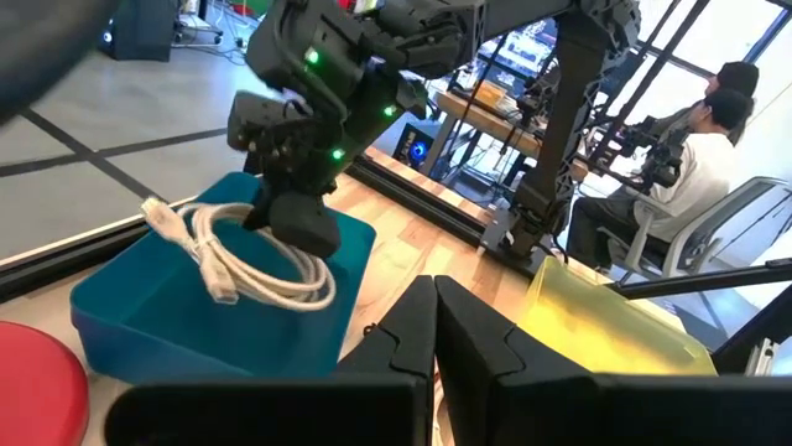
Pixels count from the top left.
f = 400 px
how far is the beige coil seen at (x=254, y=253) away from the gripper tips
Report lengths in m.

0.397 metres.

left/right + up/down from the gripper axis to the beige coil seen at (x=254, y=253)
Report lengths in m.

Left 0.179 metres; down 0.132 metres.

